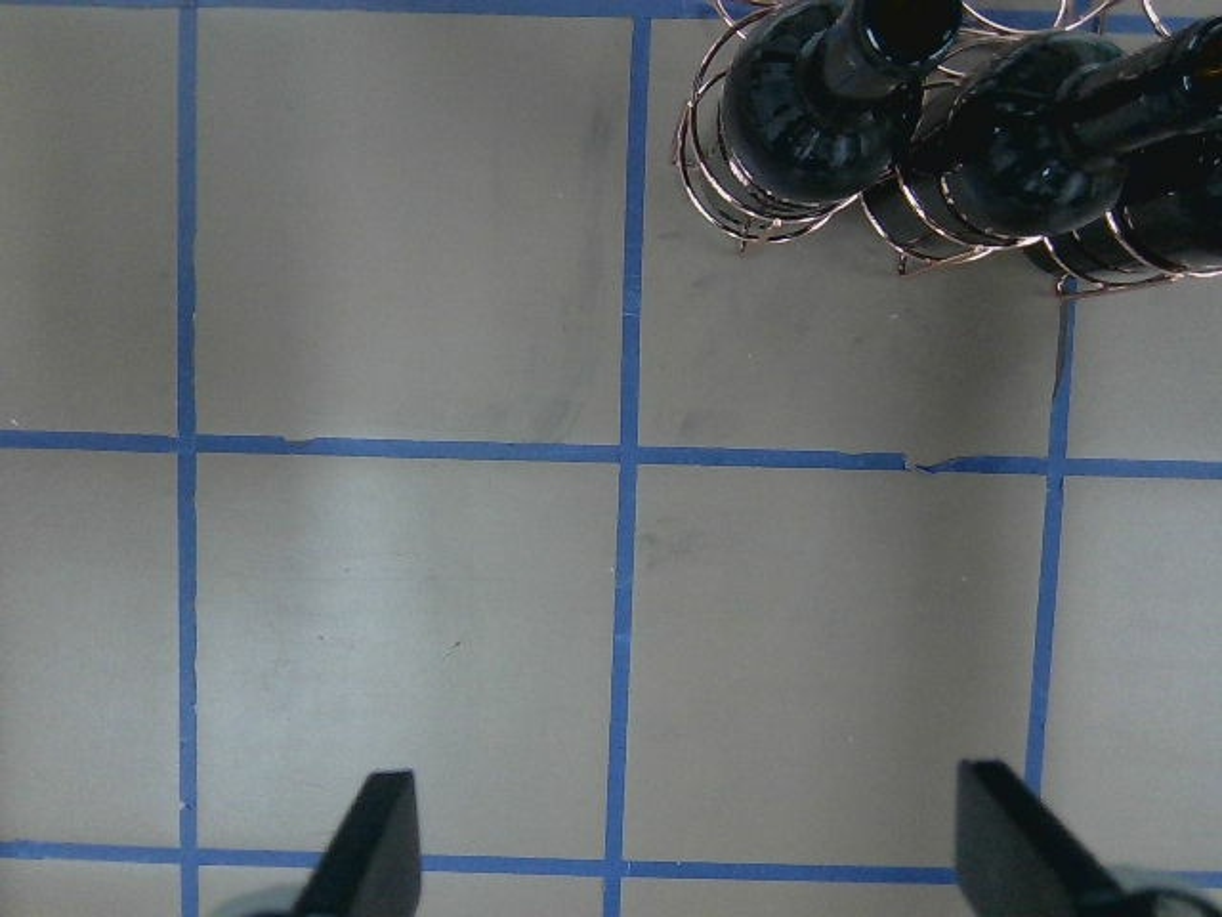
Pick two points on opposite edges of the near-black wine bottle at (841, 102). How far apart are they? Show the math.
Physical size: about 6.9 cm
Opposite edges: (722, 102), (919, 102)
Size in pixels = 919 - 722 = 197 px
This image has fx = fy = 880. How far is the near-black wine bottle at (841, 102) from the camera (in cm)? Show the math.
Depth = focal length * physical size / size in pixels = 880 * 6.9 / 197 = 30.8 cm
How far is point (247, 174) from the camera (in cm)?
47.5
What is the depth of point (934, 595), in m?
0.494
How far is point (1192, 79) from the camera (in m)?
0.234
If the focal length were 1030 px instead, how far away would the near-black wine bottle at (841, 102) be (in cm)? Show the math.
Depth = focal length * physical size / size in pixels = 1030 * 6.9 / 197 = 36.1 cm
